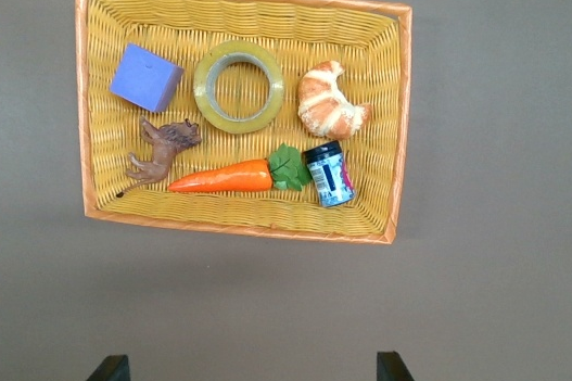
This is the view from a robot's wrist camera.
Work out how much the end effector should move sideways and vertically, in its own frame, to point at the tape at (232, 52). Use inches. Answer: Left 1.9 in and up 8.3 in.
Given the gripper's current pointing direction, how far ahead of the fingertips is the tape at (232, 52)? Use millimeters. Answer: ~390 mm.
